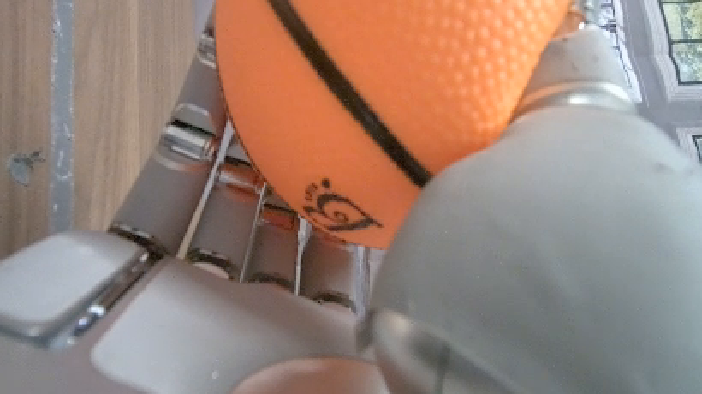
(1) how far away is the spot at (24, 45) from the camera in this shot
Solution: 18.9 centimeters
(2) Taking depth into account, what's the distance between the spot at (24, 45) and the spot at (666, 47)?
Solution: 70.2 centimeters
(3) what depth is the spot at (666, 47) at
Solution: 55.4 centimeters
